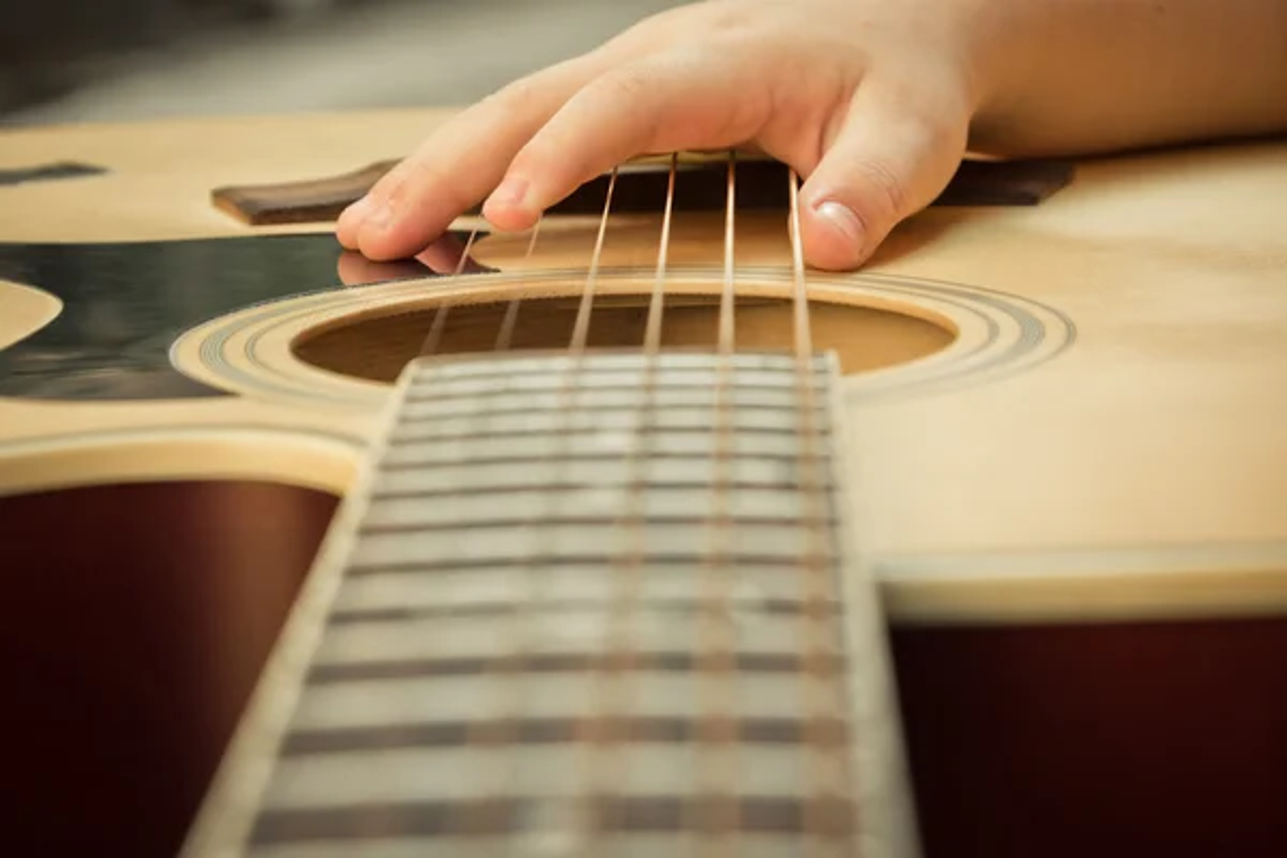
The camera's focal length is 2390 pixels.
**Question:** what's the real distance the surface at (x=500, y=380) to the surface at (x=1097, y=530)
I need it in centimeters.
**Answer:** 7.6 cm

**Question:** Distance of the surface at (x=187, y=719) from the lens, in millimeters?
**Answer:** 286 mm

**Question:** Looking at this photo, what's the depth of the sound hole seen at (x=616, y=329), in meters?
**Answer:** 0.379 m

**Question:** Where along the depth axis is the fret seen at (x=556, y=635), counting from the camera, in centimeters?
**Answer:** 22.8 cm

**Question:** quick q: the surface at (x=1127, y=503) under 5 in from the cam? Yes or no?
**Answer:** no

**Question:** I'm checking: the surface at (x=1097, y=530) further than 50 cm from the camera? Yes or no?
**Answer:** no

